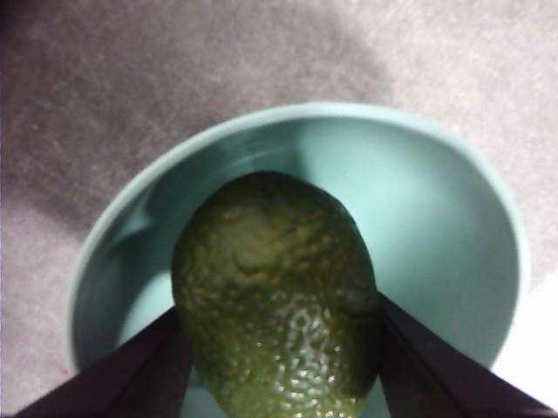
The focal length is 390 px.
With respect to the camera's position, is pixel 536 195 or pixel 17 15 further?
pixel 536 195

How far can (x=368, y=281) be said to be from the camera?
0.321 ft

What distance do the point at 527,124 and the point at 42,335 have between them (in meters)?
0.20

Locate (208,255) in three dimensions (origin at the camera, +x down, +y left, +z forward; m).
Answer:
(0.011, 0.018, 0.091)

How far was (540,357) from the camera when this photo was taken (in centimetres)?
20.4

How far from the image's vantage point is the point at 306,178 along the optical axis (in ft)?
0.48

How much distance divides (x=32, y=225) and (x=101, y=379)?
0.274ft

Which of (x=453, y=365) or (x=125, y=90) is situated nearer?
(x=453, y=365)

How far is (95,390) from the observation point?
0.241 ft

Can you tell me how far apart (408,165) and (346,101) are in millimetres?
34

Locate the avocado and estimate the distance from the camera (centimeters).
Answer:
(275, 295), 8.5 centimeters

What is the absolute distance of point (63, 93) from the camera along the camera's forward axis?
0.12 metres

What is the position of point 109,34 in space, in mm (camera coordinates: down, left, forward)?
(-53, 53, 119)

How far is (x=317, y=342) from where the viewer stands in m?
0.09

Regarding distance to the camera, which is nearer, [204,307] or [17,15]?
[204,307]

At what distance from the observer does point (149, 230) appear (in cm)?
14.0

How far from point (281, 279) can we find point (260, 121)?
0.07 metres

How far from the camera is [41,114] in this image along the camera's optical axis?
125mm
